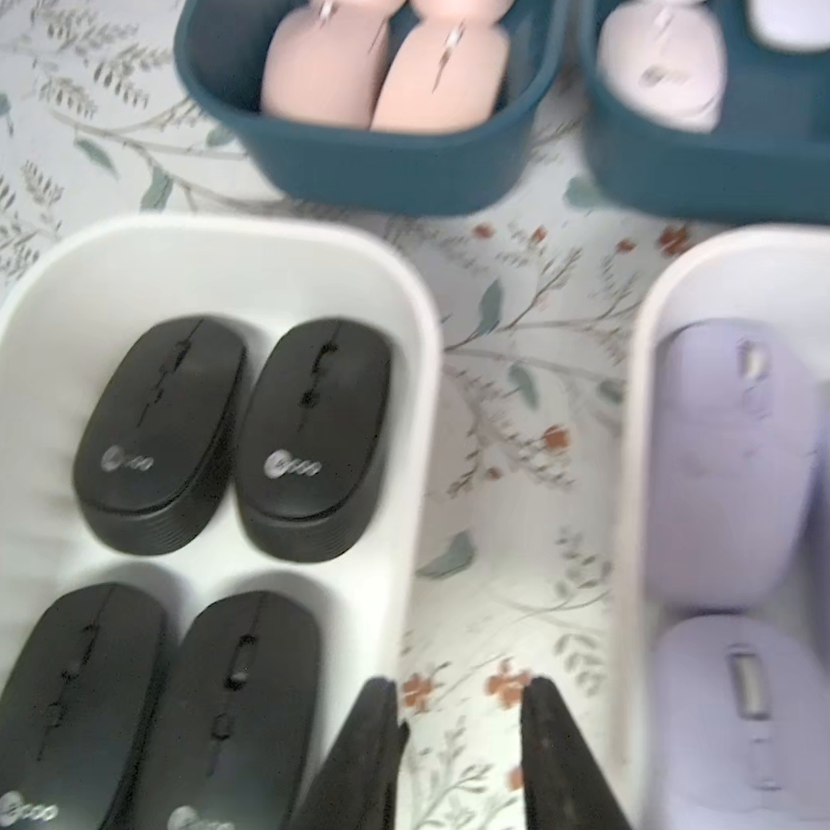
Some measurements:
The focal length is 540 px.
(1) Treated as a south-up map, would the black mouse at (47, 820) lie to the north of the neighbour mouse at (309, 447)?
Solution: yes
(2) After turning the image 90 degrees counterclockwise, is the neighbour mouse at (309, 447) below or above the black mouse at (47, 820)?
Solution: above
(3) Answer false or true: the black mouse at (47, 820) is to the left of the neighbour mouse at (309, 447).
Solution: true
(4) Using screen coordinates where y increases downward, is the dy needed to move a cursor from the neighbour mouse at (309, 447) to the black mouse at (47, 820) positive or negative?
Solution: positive
